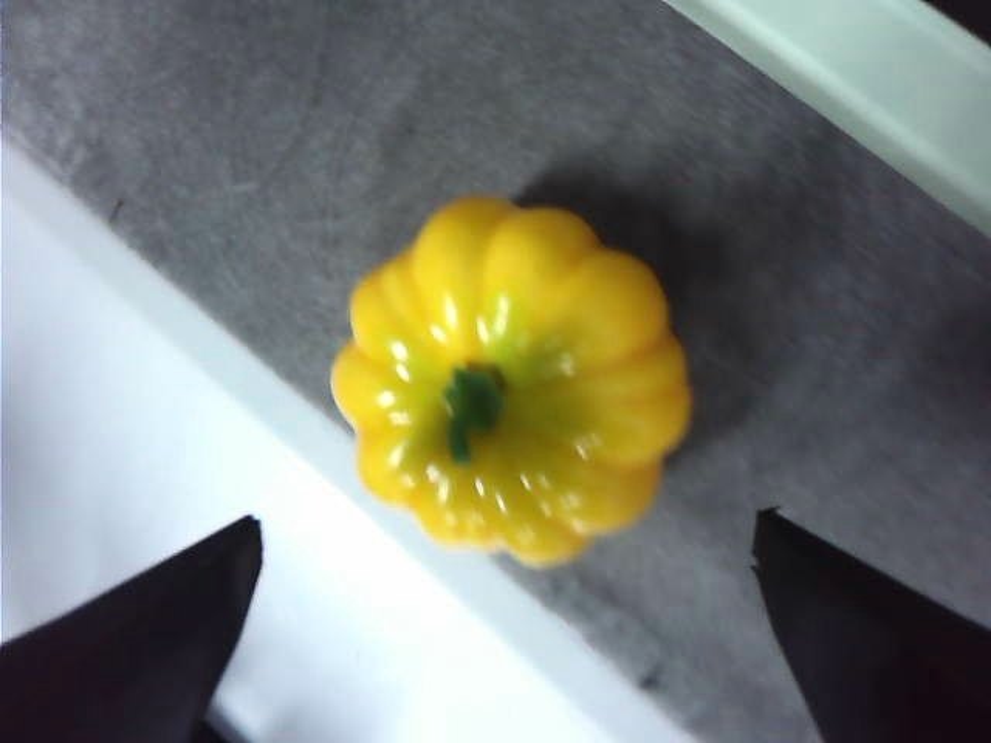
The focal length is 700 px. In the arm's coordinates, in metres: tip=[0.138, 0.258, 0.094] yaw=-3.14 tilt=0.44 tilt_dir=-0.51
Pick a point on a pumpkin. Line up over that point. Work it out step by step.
Pumpkin: at (516, 383)
Going straight down, the gripper lands at: (544, 505)
Gap right in the image ≈ -0.007 m
Gap up in the image ≈ 0.024 m
Image right, in the arm's axes = (cos(yaw), sin(yaw)) = (cos(-3.14), sin(-3.14)) = (-1.000, -0.002)
Image up, in the arm's axes = (-sin(yaw), cos(yaw)) = (0.002, -1.000)
Move = gap right * image right + gap up * image up = -0.007 * (-1.000, -0.002) + 0.024 * (0.002, -1.000) = (0.007, -0.024) m
Goal = tip + move = (0.138, 0.258) + (0.007, -0.024) = (0.145, 0.234) m
Length of the move = sqrt(0.007^2 + (-0.024)^2) = 0.025 m
Already lined up (within 0.02 m)? 0.025 >= 0.02, so no
